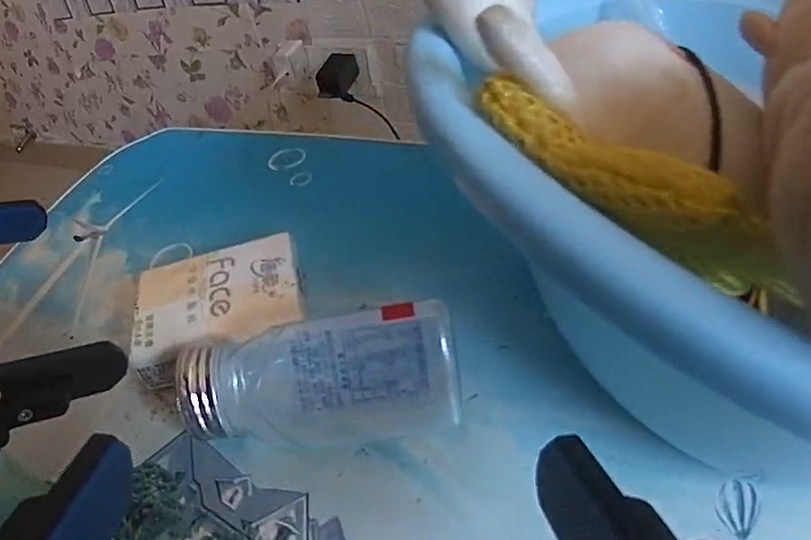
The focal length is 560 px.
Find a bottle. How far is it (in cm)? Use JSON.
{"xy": [374, 374], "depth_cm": 14.8}
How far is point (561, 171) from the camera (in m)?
0.09
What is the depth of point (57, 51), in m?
1.13
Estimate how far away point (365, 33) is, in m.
0.77
